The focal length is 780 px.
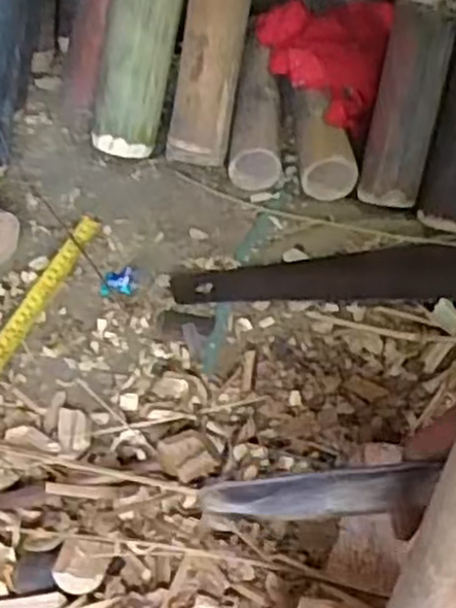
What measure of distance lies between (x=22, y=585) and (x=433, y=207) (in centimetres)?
51.0

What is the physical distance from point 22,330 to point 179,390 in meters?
0.16

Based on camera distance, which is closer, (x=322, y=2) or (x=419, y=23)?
(x=419, y=23)

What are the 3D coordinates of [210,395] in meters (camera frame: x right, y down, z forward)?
(-0.014, 0.074, 0.636)

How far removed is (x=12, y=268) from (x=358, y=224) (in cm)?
33.7

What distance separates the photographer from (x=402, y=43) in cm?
73.0

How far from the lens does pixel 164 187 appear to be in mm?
835

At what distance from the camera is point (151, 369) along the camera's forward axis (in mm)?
661

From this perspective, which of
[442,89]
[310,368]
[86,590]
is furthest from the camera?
[442,89]

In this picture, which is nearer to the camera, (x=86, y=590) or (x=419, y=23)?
(x=86, y=590)

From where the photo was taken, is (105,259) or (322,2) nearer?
(105,259)

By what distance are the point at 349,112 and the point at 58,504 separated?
49.9cm

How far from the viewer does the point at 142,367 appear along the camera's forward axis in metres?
0.66

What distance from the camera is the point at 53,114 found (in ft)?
2.98

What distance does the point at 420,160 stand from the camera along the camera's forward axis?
76.4 cm

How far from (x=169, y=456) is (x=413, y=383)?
216mm

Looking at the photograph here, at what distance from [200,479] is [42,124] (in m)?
0.50

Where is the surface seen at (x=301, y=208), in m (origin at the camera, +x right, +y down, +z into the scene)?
(0.074, -0.096, 0.800)

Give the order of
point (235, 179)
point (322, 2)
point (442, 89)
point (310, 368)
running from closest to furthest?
point (310, 368) → point (442, 89) → point (235, 179) → point (322, 2)

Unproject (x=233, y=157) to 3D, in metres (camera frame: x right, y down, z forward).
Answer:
(0.005, -0.154, 0.827)

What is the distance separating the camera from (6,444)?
596 millimetres

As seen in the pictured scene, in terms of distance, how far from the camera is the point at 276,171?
820 mm

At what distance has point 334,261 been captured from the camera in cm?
74.8
